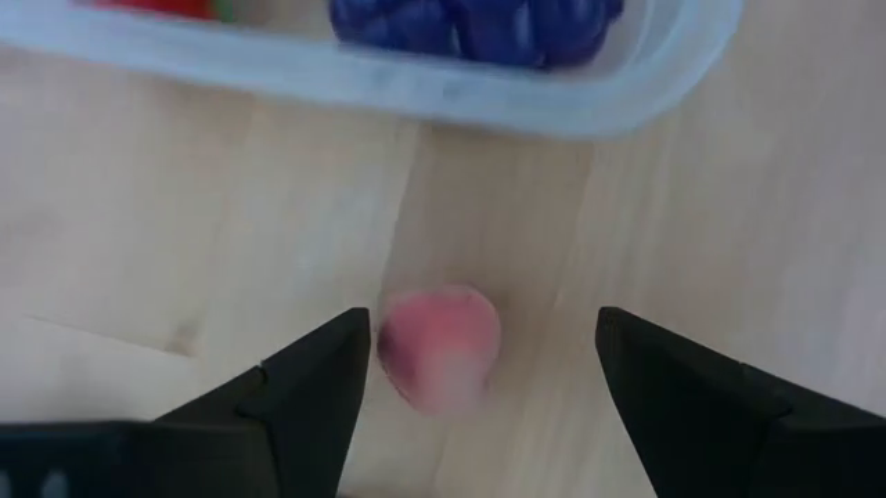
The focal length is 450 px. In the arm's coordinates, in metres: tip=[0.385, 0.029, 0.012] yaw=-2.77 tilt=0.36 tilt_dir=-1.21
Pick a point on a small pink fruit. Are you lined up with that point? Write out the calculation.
Small pink fruit: pixel (439, 347)
Spot straight below the gripper: (487, 329)
Gap right in the picture ≈ -0.012 m
Gap up in the picture ≈ -0.003 m
Picture right, in the arm's axes = (cos(yaw), sin(yaw)) = (cos(-2.77), sin(-2.77)) = (-0.932, -0.363)
Picture up, in the arm's axes = (-sin(yaw), cos(yaw)) = (0.363, -0.932)
Move = gap right · picture right + gap up · picture up = -0.012 · (-0.932, -0.363) + (-0.003) · (0.363, -0.932) = (0.010, 0.007) m
Goal = tip + move = (0.385, 0.029) + (0.010, 0.007) = (0.395, 0.036) m
Distance to move = √(0.010² + 0.007²) = 0.012 m
Lined up (within 0.02 m)? 0.012 < 0.02, so yes
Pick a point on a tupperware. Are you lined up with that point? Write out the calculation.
Tupperware: pixel (414, 85)
Spot straight below the gripper: (487, 329)
Gap right in the picture ≈ -0.015 m
Gap up in the picture ≈ 0.047 m
Picture right, in the arm's axes = (cos(yaw), sin(yaw)) = (cos(-2.77), sin(-2.77)) = (-0.932, -0.363)
Picture up, in the arm's axes = (-sin(yaw), cos(yaw)) = (0.363, -0.932)
Move = gap right · picture right + gap up · picture up = -0.015 · (-0.932, -0.363) + 0.047 · (0.363, -0.932) = (0.031, -0.038) m
Goal = tip + move = (0.385, 0.029) + (0.031, -0.038) = (0.416, -0.009) m
Distance to move = √(0.031² + (-0.038)²) = 0.049 m
Lined up (within 0.02 m)? 0.049 ≥ 0.02, so no
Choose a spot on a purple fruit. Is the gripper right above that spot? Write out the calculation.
Purple fruit: pixel (476, 25)
Spot straight below the gripper: (487, 329)
Gap right in the picture ≈ -0.004 m
Gap up in the picture ≈ 0.061 m
Picture right, in the arm's axes = (cos(yaw), sin(yaw)) = (cos(-2.77), sin(-2.77)) = (-0.932, -0.363)
Picture up, in the arm's axes = (-sin(yaw), cos(yaw)) = (0.363, -0.932)
Move = gap right · picture right + gap up · picture up = -0.004 · (-0.932, -0.363) + 0.061 · (0.363, -0.932) = (0.026, -0.055) m
Goal = tip + move = (0.385, 0.029) + (0.026, -0.055) = (0.411, -0.026) m
Distance to move = √(0.026² + (-0.055)²) = 0.061 m
Lined up (within 0.02 m)? 0.061 ≥ 0.02, so no
